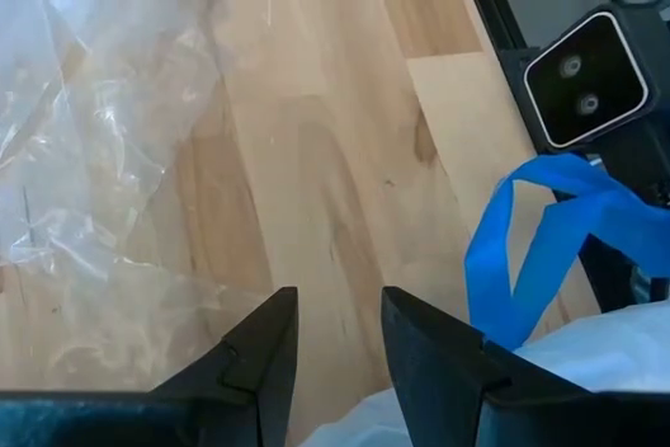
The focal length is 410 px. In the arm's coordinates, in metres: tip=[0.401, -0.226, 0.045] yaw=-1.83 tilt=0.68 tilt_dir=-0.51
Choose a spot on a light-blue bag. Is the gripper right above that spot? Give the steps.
Light-blue bag: at (642, 229)
Spot straight below the gripper: (301, 321)
Gap right in the picture ≈ 0.123 m
Gap up in the picture ≈ 0.032 m
Picture right, in the arm's axes = (cos(yaw), sin(yaw)) = (cos(-1.83), sin(-1.83)) = (-0.256, -0.967)
Picture up, in the arm's axes = (-sin(yaw), cos(yaw)) = (0.967, -0.256)
Move = gap right * picture right + gap up * picture up = 0.123 * (-0.256, -0.967) + 0.032 * (0.967, -0.256) = (-0.001, -0.127) m
Goal = tip + move = (0.401, -0.226) + (-0.001, -0.127) = (0.400, -0.353) m
Distance to move = sqrt((-0.001)^2 + (-0.127)^2) = 0.127 m
Lined up (within 0.02 m)? 0.127 >= 0.02, so no
